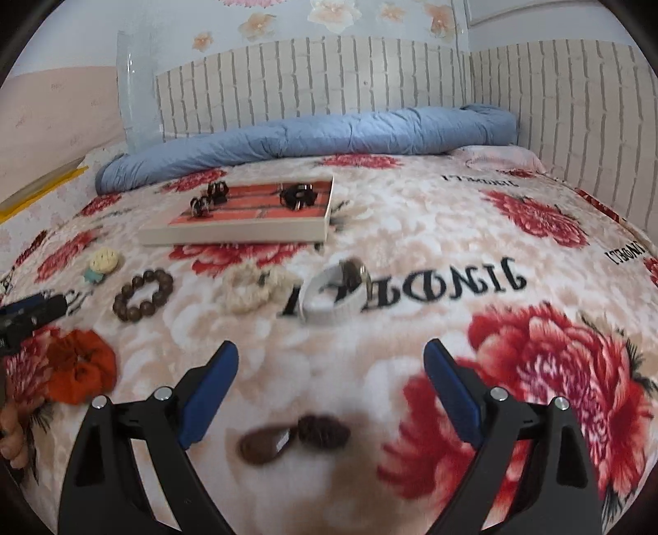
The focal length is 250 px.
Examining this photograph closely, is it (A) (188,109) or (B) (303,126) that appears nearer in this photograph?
(B) (303,126)

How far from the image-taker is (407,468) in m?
0.103

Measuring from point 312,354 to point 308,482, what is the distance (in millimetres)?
99

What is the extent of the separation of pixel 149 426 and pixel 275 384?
0.388 ft

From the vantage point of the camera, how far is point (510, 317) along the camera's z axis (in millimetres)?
193

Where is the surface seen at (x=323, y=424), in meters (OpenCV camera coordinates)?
(-0.004, 0.086, 0.123)

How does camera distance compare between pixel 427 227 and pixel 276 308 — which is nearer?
pixel 276 308

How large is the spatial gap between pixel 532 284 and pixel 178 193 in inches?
33.48

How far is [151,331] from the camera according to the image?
0.206 m

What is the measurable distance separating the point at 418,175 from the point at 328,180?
0.858ft

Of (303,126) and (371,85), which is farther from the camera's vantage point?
(371,85)

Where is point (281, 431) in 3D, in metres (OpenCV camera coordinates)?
(-0.029, 0.098, 0.130)

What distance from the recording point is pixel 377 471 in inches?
4.13

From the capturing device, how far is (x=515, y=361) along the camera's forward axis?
14.9cm

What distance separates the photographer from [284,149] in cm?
85.9

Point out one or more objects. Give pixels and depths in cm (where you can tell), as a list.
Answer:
- cream crochet scrunchie (251,288): 24.6 cm
- brown hair clip (264,446): 12.0 cm
- floral blanket (411,246): 31.1 cm
- watch (335,294)

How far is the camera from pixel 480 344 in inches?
6.78

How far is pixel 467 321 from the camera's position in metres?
0.198
